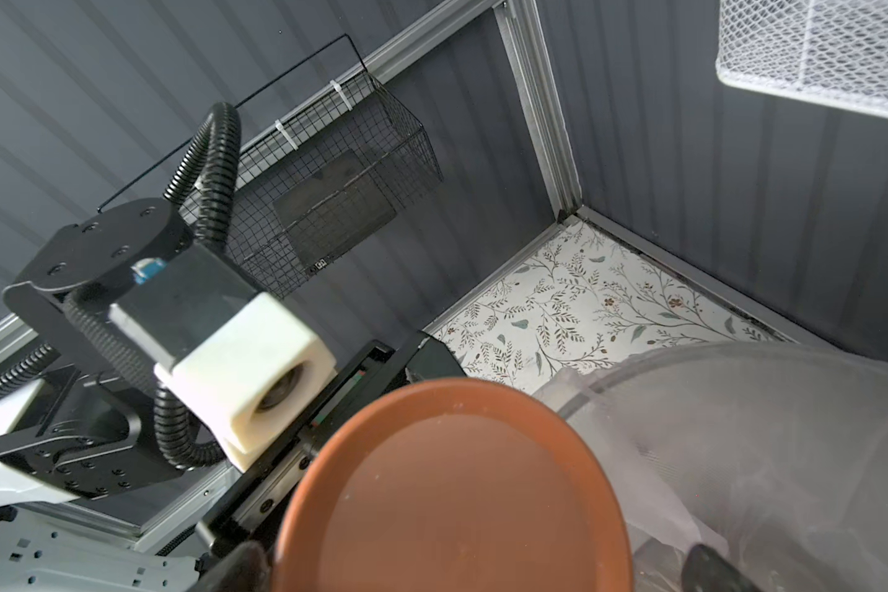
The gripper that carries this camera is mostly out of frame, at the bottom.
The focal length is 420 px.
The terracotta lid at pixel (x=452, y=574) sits 0.8 centimeters from the gripper's fingertips.
